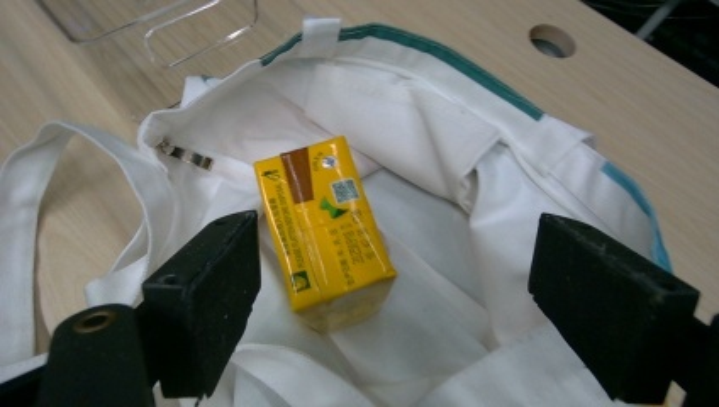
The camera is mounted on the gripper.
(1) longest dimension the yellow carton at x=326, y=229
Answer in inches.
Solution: 2.4 inches
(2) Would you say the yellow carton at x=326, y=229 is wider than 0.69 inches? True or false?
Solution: true
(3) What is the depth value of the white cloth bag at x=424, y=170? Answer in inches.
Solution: 9.9 inches
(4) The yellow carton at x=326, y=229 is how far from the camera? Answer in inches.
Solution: 5.5 inches
